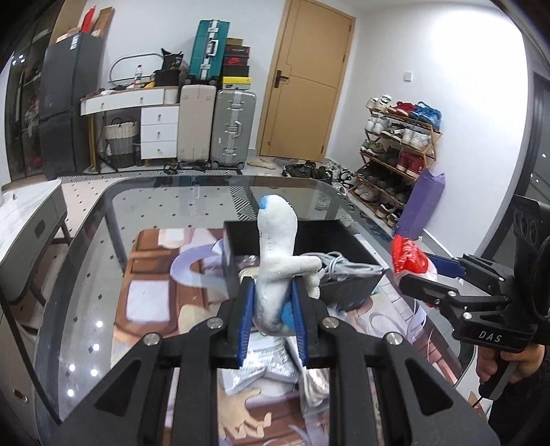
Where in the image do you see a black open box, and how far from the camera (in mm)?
[306, 233], 307 mm

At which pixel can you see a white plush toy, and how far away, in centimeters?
[277, 254], 12.3 centimeters

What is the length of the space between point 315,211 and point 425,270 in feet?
1.509

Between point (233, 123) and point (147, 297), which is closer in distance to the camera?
point (147, 297)

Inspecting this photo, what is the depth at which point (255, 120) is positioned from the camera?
7.079 ft

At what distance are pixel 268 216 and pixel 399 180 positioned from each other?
1778 mm

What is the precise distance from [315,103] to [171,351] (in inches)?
106.74

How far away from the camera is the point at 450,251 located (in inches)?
46.52

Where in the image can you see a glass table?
[86,268]

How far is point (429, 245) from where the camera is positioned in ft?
4.466

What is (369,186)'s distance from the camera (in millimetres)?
1836

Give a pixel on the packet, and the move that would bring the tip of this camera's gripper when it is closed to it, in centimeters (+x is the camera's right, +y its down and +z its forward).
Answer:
(409, 257), offset (11.6, -1.0, 2.1)

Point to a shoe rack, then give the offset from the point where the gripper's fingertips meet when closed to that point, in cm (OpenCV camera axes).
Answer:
(399, 144), offset (97.3, -68.4, 120.4)

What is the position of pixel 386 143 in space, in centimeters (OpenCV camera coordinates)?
(102.0, -76.9, 161.1)

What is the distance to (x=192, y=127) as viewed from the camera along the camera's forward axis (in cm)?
157.7

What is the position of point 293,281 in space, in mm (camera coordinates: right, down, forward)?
(11, 30, 117)

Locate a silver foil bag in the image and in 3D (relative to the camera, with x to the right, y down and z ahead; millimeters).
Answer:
[261, 364], at (-12, 133, 176)

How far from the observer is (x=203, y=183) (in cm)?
57.1

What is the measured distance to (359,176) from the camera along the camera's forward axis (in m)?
1.819

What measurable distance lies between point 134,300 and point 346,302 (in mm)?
260

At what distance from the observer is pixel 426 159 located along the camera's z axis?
122.8 cm

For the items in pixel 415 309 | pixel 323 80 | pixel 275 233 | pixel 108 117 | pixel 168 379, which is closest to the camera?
pixel 168 379

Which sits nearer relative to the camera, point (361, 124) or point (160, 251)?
point (160, 251)
